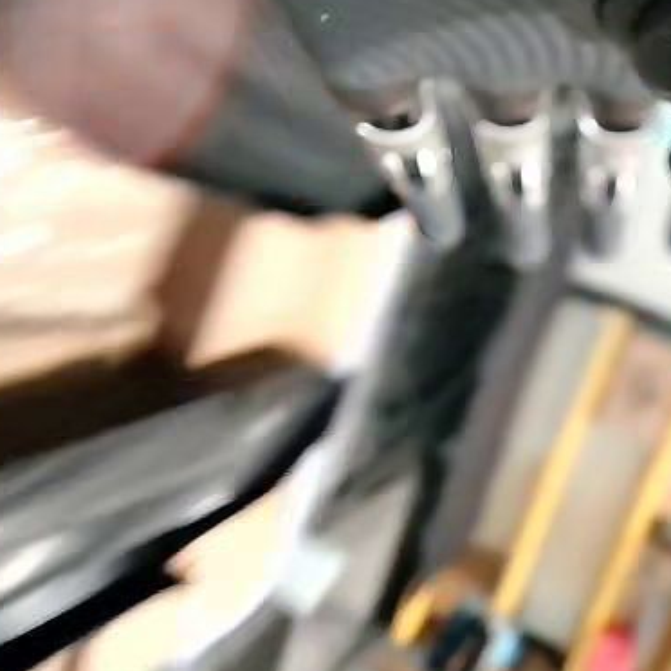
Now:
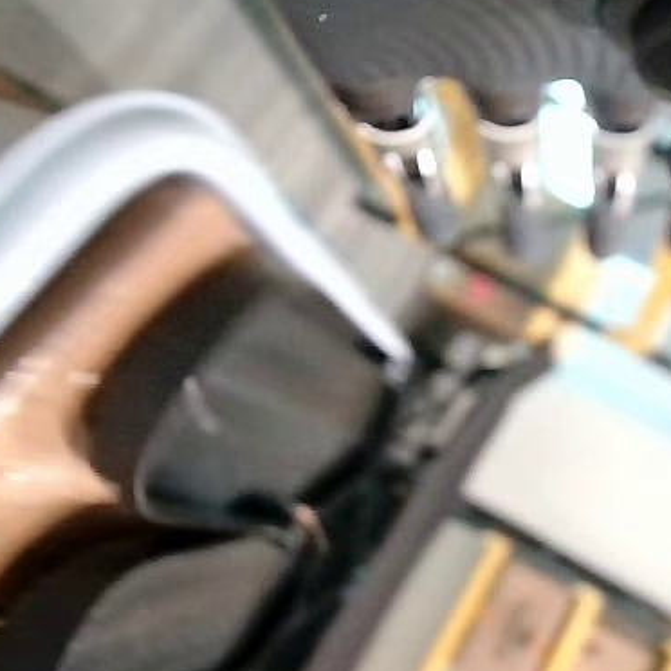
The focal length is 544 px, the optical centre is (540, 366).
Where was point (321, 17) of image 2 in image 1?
on the gripper
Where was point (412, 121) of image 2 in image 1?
on the gripper
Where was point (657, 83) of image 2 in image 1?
on the gripper
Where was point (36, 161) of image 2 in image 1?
out of view
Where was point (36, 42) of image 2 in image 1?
out of view
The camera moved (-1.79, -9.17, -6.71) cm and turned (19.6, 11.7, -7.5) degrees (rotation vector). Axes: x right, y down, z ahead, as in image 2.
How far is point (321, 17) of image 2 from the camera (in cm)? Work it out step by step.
Match in image 1: it moves with the camera, so can't triangulate
Estimated depth ≈ 8.5 cm
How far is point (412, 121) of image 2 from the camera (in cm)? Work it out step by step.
Match in image 1: it moves with the camera, so can't triangulate
Estimated depth ≈ 11.8 cm
